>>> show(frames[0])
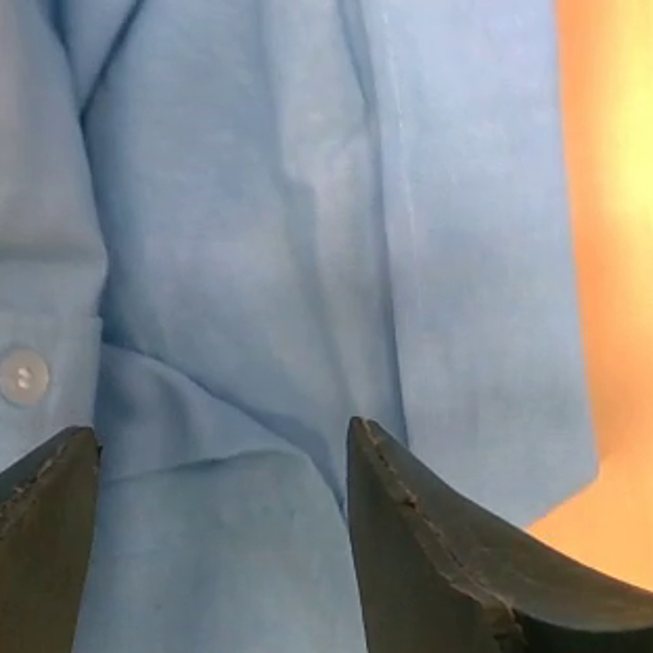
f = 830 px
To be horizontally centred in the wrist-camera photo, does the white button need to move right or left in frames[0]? right
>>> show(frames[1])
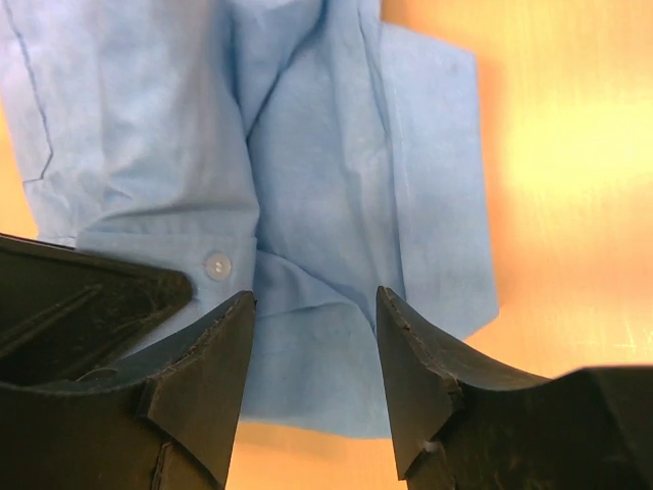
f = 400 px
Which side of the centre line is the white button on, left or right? left
